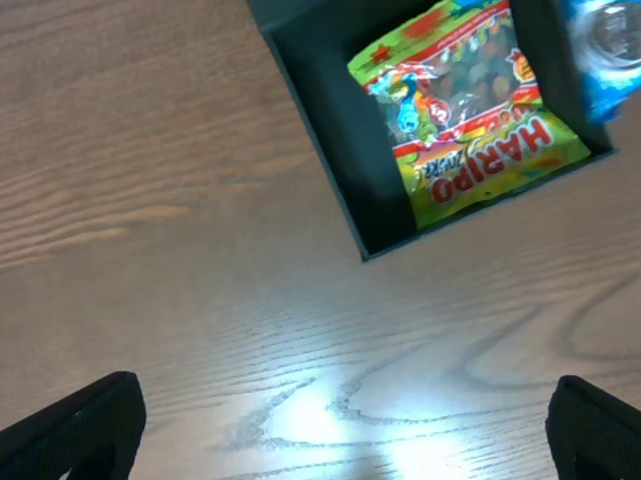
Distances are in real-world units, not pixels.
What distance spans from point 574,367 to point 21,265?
519 mm

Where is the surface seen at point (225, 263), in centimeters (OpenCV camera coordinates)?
(-8.6, 2.1, 40.7)

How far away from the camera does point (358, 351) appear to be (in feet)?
1.320

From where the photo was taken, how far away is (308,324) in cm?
40.5

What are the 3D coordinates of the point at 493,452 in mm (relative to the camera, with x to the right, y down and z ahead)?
(159, 196, 398)

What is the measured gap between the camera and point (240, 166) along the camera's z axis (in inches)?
15.80

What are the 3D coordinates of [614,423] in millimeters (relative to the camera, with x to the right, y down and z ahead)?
(49, 31, 70)

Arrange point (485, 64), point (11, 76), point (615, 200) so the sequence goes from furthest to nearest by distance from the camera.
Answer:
1. point (11, 76)
2. point (615, 200)
3. point (485, 64)

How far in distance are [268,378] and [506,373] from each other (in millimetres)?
218

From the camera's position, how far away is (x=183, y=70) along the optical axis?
1.315 feet

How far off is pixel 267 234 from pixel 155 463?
0.243m

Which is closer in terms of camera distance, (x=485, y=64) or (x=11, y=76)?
(x=485, y=64)

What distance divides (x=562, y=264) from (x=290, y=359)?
260 mm

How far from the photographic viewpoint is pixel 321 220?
1.307ft

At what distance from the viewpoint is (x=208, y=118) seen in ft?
1.317

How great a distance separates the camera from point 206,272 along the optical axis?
409 mm

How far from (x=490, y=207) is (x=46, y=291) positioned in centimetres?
40.6

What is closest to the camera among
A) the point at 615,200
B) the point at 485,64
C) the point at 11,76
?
the point at 485,64

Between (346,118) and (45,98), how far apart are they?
275 millimetres

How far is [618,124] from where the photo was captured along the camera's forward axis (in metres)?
0.374

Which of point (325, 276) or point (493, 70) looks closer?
point (493, 70)

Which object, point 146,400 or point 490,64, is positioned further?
point 146,400

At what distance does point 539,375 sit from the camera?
1.282 ft
